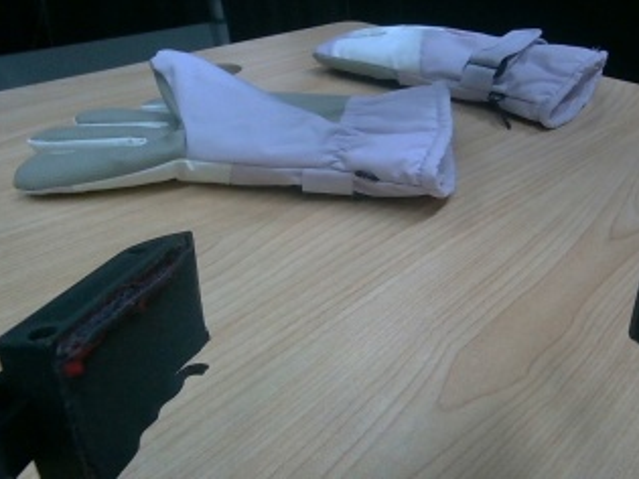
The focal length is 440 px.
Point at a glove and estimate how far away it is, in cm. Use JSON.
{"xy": [528, 76], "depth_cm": 31.0}
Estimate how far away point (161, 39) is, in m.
1.521
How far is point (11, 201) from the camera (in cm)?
24.3
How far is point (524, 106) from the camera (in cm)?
30.7
